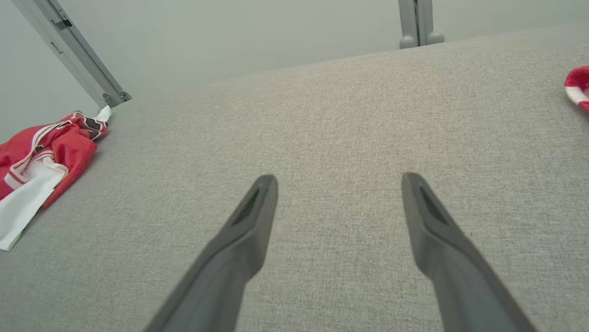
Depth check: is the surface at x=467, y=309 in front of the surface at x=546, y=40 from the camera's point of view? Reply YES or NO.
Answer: YES
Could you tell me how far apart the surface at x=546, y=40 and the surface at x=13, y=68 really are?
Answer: 114.4 cm or so.
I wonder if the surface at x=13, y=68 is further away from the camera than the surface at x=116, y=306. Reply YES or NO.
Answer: YES
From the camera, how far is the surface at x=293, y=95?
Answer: 41.6 cm.
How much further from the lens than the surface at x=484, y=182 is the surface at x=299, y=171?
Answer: About 7.7 cm.
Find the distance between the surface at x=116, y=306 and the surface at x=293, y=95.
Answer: Looks like 29.2 cm.
